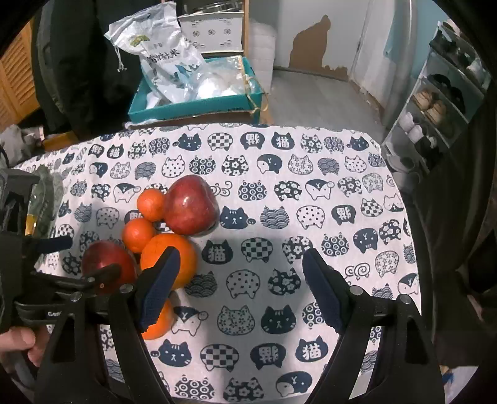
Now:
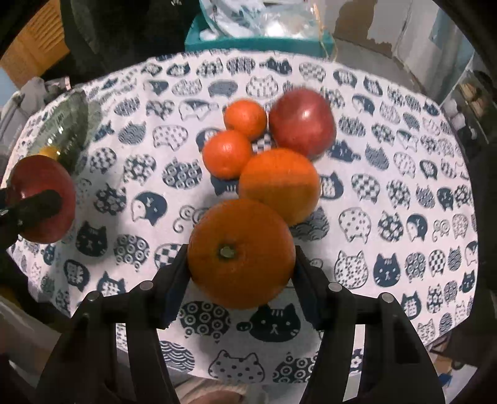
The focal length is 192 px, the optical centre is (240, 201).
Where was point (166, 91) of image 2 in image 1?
[106, 174]
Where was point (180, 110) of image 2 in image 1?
[114, 193]
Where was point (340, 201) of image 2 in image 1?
[230, 264]
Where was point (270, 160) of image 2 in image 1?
[153, 247]
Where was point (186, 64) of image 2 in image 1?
[121, 145]
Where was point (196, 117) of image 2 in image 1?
[124, 200]
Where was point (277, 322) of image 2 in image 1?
[175, 353]
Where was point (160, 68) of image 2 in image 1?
[103, 149]
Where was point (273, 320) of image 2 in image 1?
[172, 351]
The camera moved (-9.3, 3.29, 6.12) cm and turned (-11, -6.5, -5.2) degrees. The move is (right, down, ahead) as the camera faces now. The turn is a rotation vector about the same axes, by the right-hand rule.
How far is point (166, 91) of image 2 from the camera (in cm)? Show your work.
Same point in image 1: (106, 174)
Lens distortion: too large to triangulate
Depth: about 22.4 cm
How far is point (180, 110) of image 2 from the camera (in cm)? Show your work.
Same point in image 1: (114, 193)
Lens distortion: too large to triangulate
Depth: about 21.3 cm
